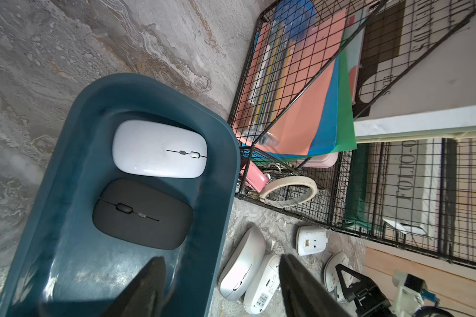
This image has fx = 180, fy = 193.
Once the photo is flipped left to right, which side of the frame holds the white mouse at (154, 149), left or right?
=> right
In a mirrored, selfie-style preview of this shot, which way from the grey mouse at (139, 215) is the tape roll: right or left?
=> left
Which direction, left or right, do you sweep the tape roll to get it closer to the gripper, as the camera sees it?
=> left
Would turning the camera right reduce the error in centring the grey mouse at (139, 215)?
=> no
